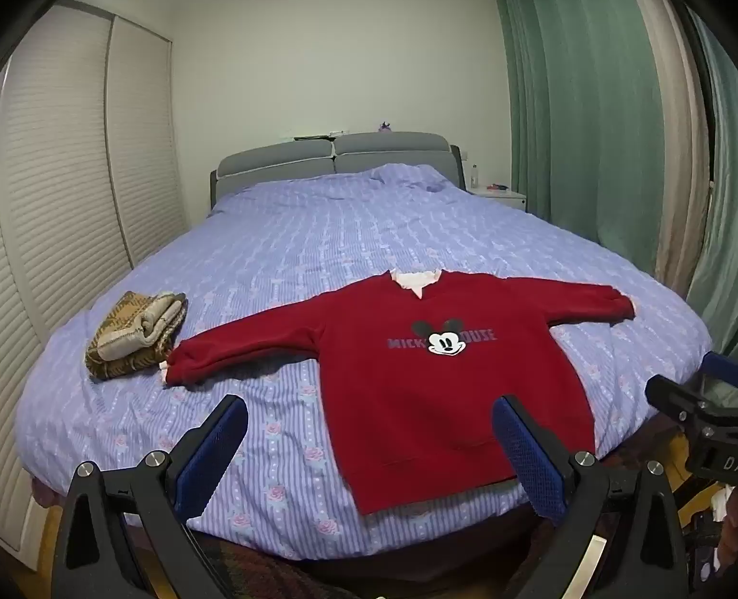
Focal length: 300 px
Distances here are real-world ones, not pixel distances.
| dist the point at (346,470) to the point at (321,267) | 0.456 m |
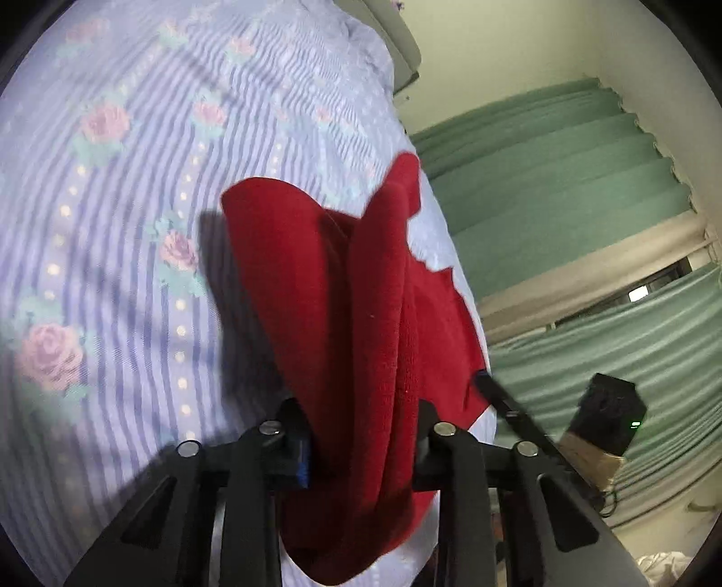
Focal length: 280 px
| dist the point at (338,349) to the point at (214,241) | 0.069 m |
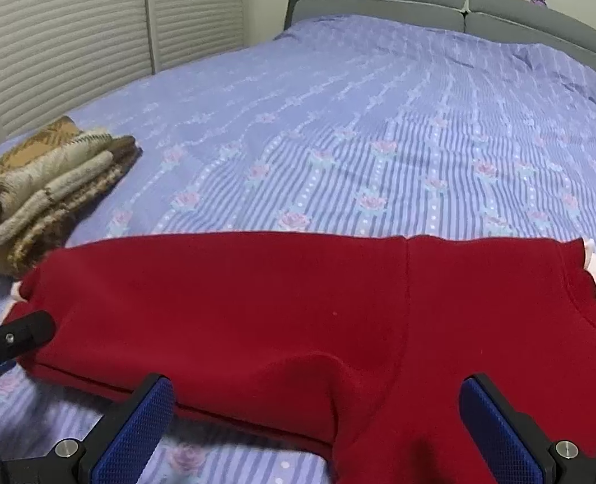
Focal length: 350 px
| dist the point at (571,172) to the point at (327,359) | 0.394 m |
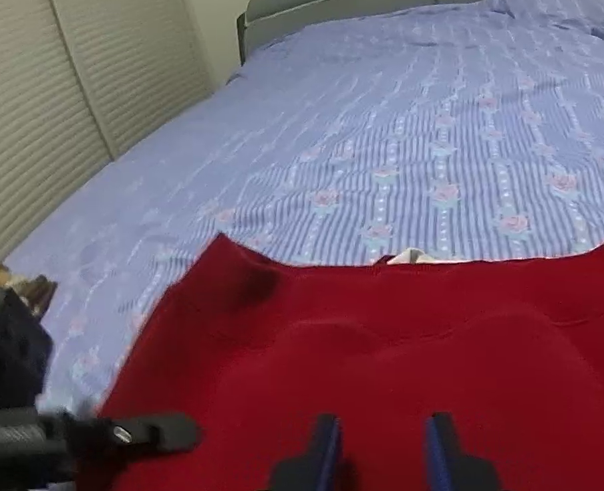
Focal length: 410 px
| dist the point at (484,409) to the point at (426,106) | 0.455 m |
